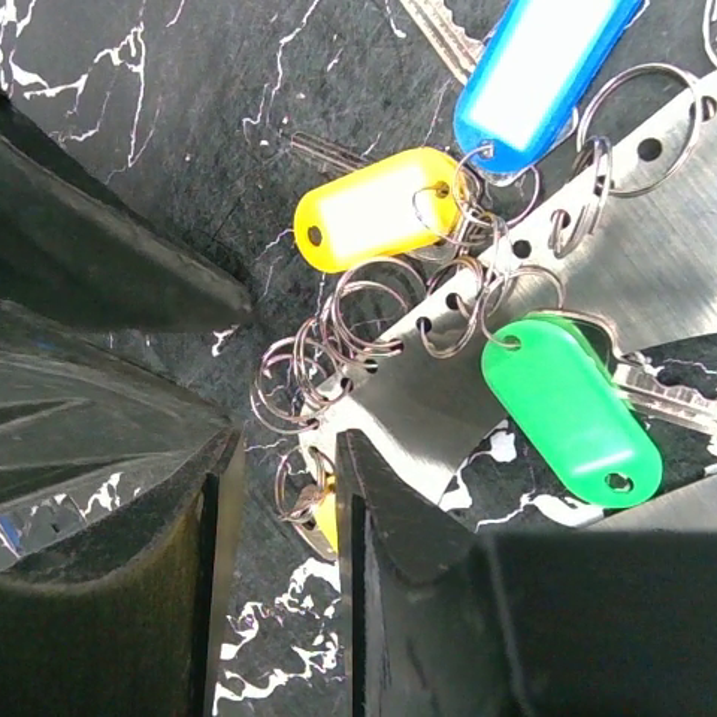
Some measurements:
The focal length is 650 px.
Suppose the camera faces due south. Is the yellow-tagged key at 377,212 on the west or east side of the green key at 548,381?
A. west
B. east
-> B
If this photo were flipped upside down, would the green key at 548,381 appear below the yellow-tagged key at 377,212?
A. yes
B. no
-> B
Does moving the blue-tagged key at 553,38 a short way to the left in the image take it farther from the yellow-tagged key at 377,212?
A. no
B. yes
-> A
